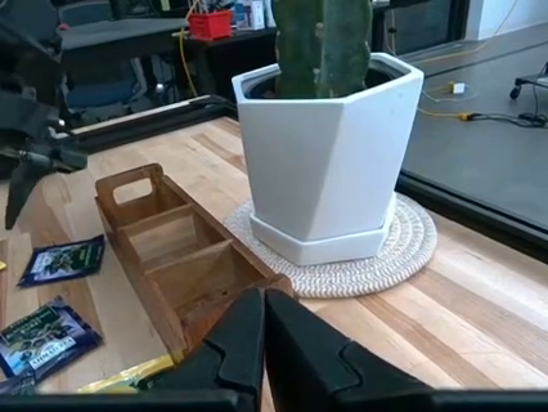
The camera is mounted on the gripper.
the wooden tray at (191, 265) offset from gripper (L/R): left 0.040m
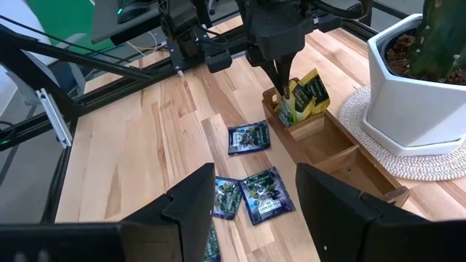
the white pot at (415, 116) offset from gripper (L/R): right 0.191m
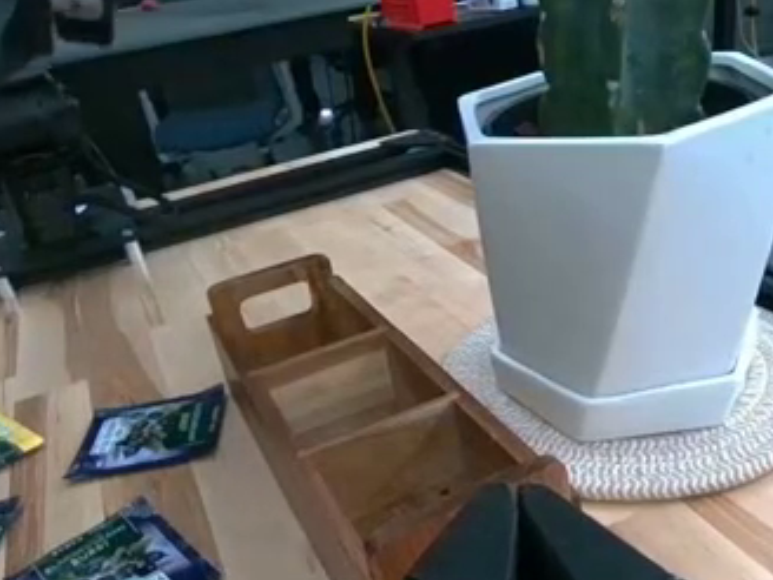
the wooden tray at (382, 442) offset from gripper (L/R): left 0.040m
